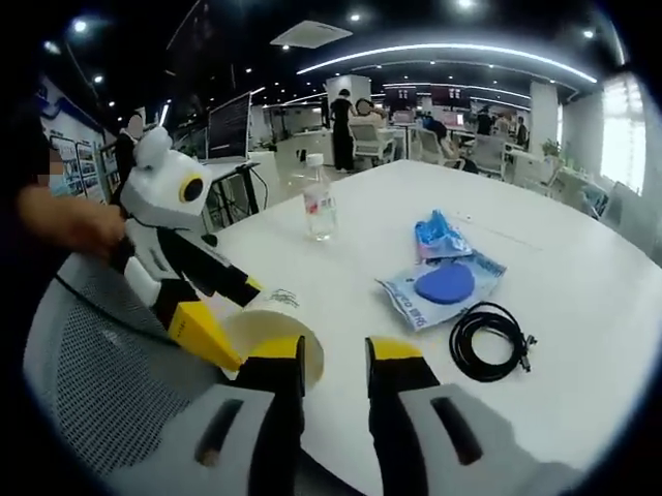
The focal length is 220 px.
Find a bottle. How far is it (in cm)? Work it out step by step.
Pixel: (318, 198)
Edge pixels: (304, 199), (331, 195)
Span in the image = √((331 - 304)² + (199 - 195)²) = 27 px
Actual span ≈ 5.2 cm
Distance from the camera = focal length · actual span / span in the image = 220 · 5.2 / 27 = 42.4 cm
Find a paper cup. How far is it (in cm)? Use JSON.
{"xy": [276, 312], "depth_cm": 11.2}
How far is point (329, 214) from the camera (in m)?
0.429
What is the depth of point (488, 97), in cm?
335.7
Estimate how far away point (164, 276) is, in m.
0.107
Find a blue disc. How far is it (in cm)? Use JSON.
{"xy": [447, 284], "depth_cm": 29.7}
